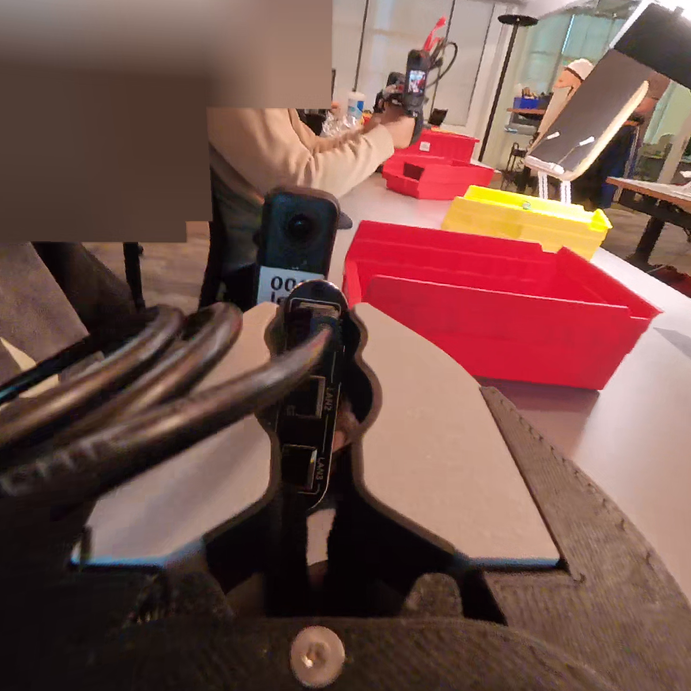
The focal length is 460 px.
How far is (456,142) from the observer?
6.460 feet

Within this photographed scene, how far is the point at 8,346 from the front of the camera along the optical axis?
0.776 feet

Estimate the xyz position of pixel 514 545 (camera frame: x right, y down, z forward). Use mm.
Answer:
(23, 28, 68)

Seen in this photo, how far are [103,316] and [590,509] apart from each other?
38.9 cm

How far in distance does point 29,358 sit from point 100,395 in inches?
8.12

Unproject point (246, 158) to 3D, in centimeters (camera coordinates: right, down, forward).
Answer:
(-21.1, -39.2, 95.0)

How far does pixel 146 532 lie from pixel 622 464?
44.1cm

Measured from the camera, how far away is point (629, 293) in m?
0.50

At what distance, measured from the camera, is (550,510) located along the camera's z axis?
7.3cm

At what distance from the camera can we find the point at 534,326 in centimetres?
46.3

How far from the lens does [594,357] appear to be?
48.8 centimetres

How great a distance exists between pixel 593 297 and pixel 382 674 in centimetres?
59.8

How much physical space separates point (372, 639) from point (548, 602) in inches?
0.96

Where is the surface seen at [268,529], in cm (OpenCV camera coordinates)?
(-1.2, 2.8, 7.2)

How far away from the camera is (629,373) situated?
1.864 feet

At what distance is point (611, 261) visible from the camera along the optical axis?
106.9 cm

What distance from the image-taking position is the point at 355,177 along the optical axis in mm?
943
